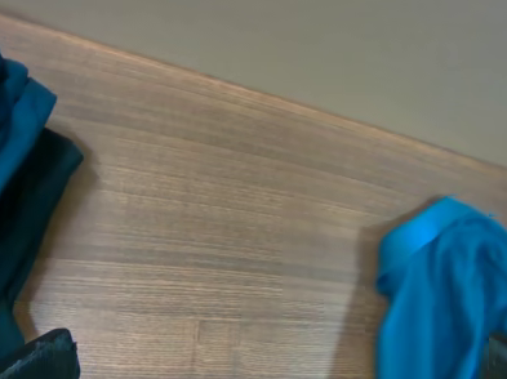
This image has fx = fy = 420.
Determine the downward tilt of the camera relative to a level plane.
54°

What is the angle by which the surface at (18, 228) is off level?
21°

